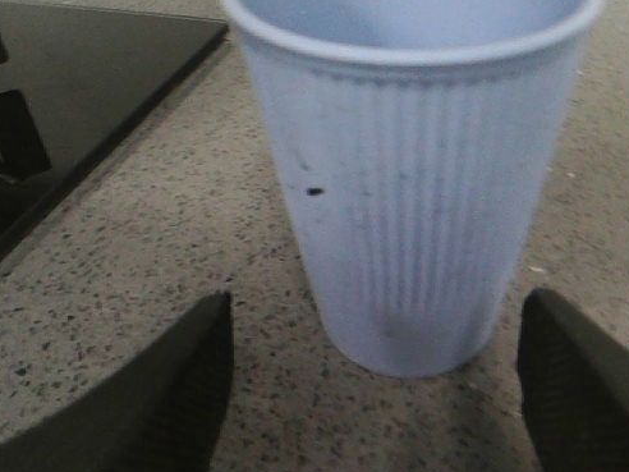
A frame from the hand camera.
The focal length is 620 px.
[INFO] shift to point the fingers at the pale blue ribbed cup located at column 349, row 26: Left: 0.4 inches and up: 1.8 inches.
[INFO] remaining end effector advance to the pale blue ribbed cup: 3.3 inches.
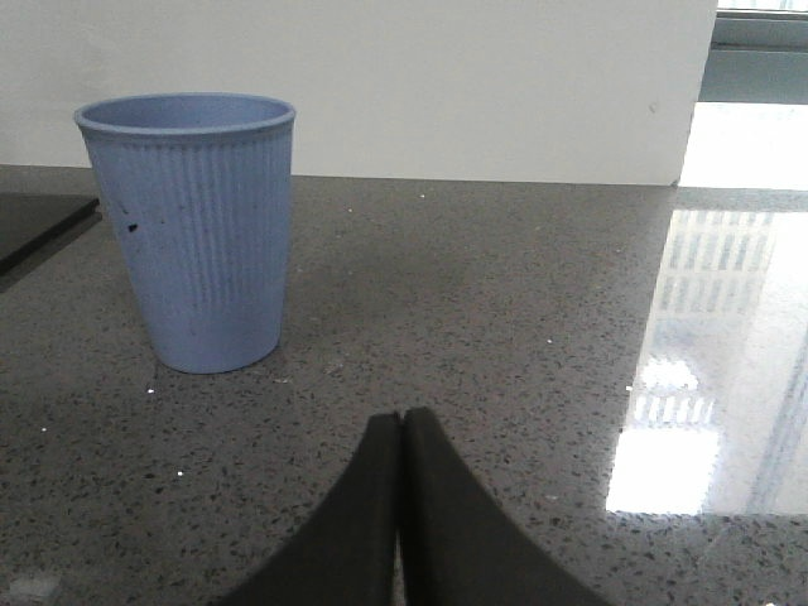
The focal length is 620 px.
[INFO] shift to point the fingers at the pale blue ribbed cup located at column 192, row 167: Left: 3.0 inches and up: 1.3 inches.
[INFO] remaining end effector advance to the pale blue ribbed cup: 4.9 inches.
